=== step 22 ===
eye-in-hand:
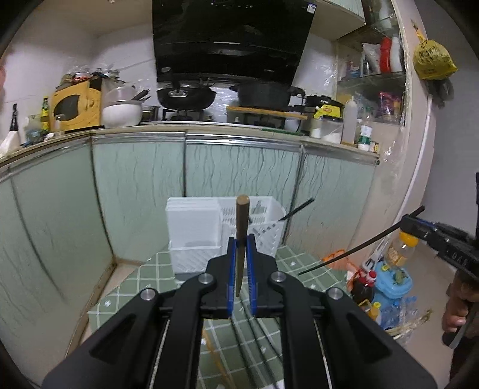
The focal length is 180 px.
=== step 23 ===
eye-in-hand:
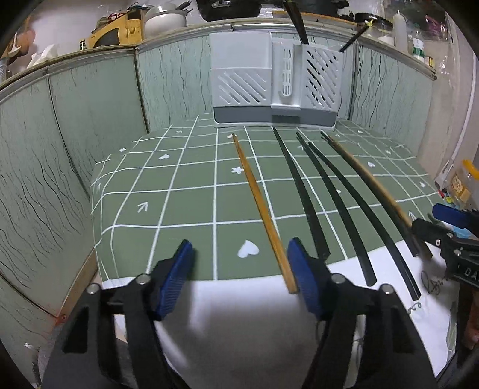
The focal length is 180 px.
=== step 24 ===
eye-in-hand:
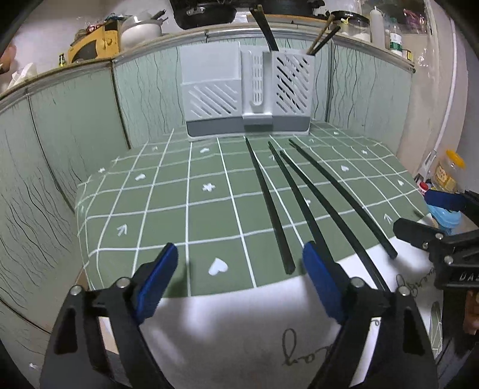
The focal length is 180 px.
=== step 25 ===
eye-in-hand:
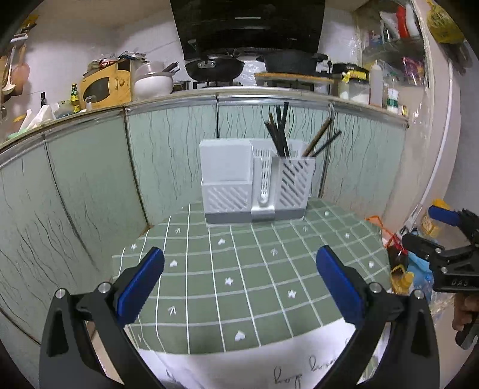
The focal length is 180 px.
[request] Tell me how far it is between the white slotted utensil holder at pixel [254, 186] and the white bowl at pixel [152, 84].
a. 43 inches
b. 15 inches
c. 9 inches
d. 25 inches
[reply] d
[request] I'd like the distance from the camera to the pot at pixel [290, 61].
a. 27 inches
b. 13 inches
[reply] a
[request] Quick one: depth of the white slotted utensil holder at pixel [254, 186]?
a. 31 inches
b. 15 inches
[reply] b
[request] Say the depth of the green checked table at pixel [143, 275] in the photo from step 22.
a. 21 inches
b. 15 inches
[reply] b
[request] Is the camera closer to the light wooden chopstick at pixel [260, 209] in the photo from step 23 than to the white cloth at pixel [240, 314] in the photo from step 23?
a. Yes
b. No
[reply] b
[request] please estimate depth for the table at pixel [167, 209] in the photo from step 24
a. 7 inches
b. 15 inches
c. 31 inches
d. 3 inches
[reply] a
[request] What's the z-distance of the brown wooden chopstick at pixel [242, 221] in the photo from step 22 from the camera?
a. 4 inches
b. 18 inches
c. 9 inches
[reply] a
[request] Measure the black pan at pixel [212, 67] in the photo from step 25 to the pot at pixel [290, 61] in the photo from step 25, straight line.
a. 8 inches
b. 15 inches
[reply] b
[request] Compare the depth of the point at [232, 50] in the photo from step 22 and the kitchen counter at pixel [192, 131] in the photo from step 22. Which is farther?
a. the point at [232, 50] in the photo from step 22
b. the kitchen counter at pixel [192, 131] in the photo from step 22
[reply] a
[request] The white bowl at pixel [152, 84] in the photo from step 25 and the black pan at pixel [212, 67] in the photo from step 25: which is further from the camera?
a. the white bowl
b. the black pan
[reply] b
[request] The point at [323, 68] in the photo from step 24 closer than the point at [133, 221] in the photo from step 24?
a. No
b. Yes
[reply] a
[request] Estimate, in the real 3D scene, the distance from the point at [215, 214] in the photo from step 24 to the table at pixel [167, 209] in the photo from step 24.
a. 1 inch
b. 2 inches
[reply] b
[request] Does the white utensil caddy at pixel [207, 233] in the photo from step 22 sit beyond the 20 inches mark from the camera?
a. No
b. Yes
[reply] a
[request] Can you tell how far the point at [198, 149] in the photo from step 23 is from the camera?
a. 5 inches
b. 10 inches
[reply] b
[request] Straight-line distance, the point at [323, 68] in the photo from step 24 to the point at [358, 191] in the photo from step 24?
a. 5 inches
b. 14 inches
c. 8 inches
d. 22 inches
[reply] d
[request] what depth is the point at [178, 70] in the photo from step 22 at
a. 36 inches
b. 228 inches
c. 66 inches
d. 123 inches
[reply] a
